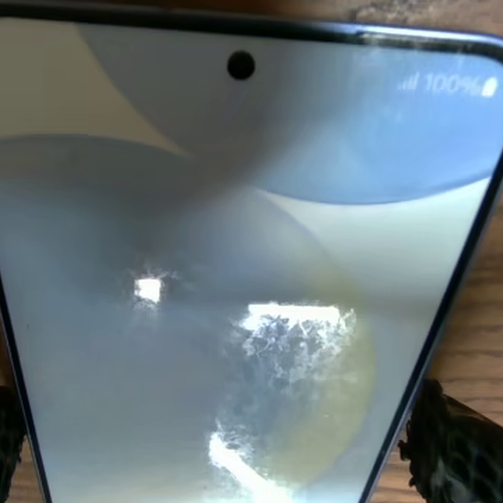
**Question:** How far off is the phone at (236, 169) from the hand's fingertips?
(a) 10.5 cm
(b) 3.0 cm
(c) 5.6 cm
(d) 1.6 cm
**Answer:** c

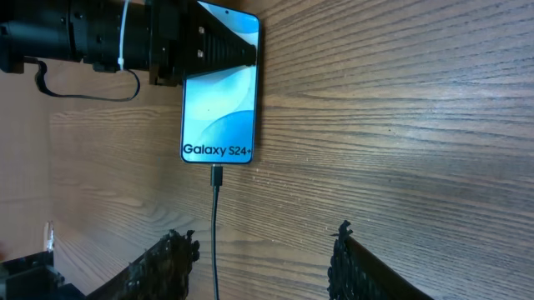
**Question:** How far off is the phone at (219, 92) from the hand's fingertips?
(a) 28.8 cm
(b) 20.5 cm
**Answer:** b

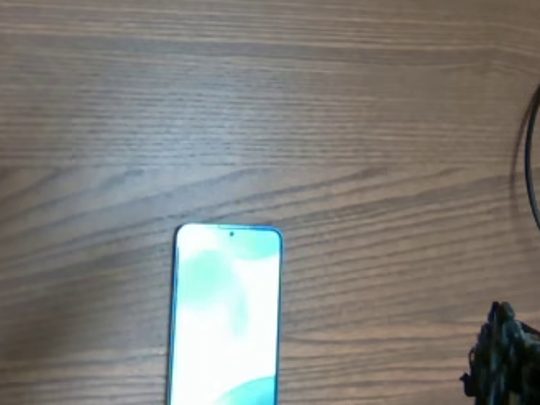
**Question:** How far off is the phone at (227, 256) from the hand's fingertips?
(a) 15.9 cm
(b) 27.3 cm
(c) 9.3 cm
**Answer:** b

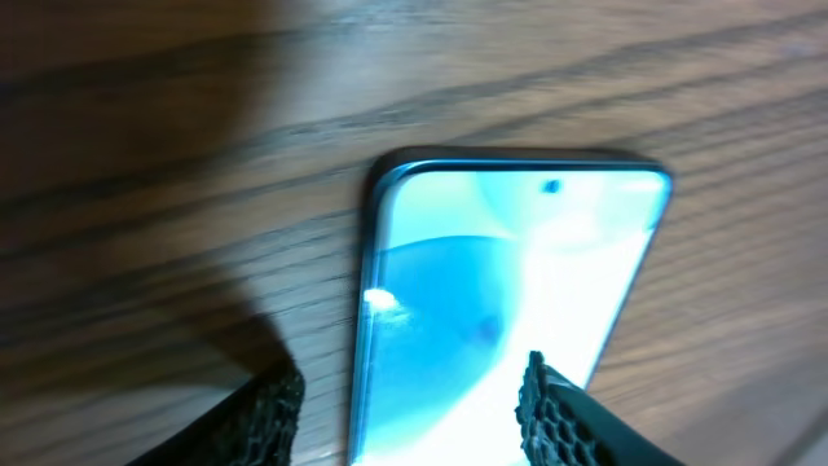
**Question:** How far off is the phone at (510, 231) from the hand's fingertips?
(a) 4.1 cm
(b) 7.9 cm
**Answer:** a

